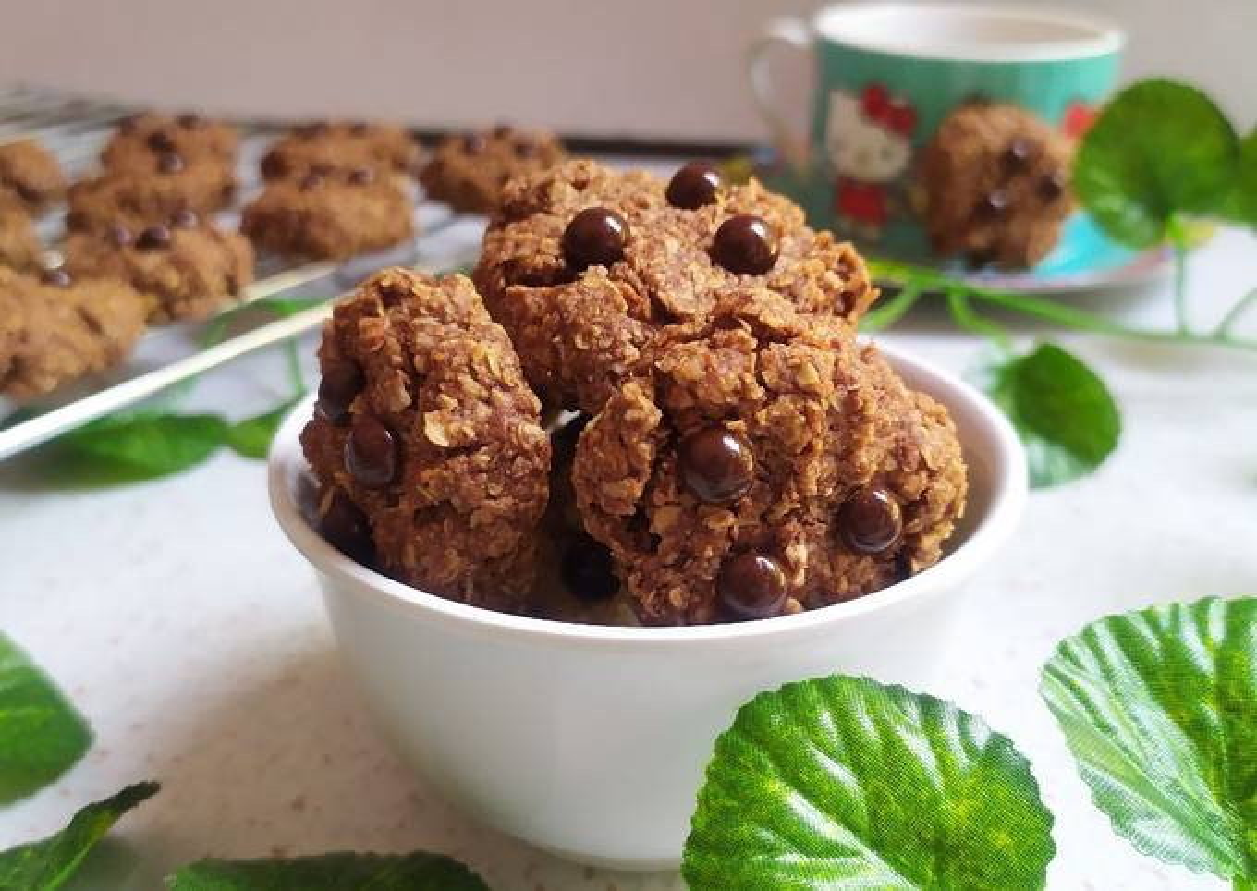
- At what distance from the camera does the chocolate oatmeal cookie at <642, 265> appear (centimeters)? Format: JSON
- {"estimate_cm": 30.7}
- Estimate the distance between the camera and the surface at <1132, 636>. Measure in centimeters. Format: JSON
- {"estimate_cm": 27.2}
- I need to know if the surface at <740, 403> is closer than 60 centimeters to the camera. Format: JSON
- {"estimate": true}
- So how far is the chocolate oatmeal cookie at <642, 265> from the cookie on cooling rack at <169, 263> (centimeters)? Format: JSON
- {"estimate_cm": 20.2}
- In this picture, how far from the camera is the cookie on cooling rack at <169, 263> (centimeters)? Format: JSON
- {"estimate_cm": 47.3}
- Quick one: depth of the white ceramic bowl (centimeters)? Format: JSON
- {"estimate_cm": 27.7}
- The dark chocolate ball at <716, 464> is how far from the camera (centimeters)? Format: JSON
- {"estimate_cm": 27.5}
- Tell me the distance between the surface at <1132, 636> and the white ceramic bowl at <614, 686>. Measure in centimeters. Format: JSON
- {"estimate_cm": 7.3}
